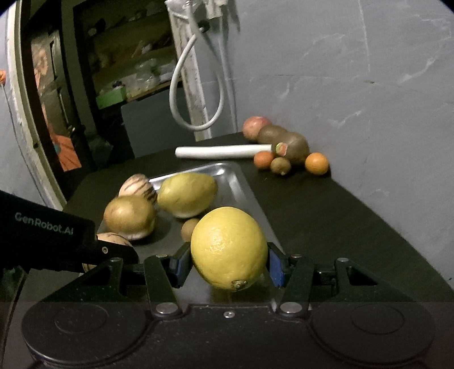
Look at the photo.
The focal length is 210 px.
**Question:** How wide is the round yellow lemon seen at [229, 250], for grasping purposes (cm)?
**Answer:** Roughly 4.9 centimeters

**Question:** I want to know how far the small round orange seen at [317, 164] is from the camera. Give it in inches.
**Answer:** Roughly 10.9 inches

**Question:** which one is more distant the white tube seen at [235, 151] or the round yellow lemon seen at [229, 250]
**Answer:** The white tube

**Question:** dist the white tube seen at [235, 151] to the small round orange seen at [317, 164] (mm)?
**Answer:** Roughly 151 millimeters

